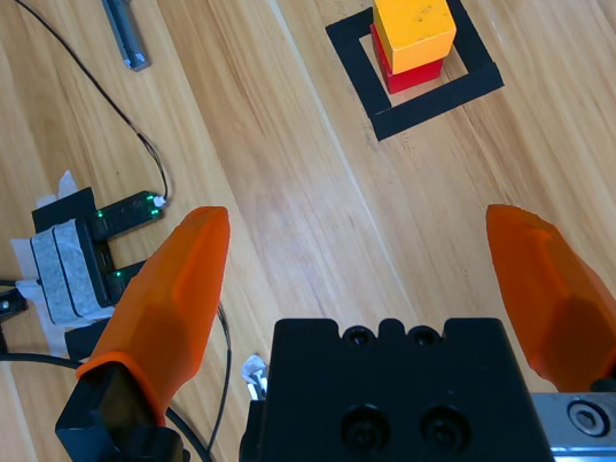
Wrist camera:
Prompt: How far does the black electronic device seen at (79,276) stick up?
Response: Roughly 0.020 metres.

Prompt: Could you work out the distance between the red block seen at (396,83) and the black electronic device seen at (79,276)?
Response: Roughly 0.278 metres.

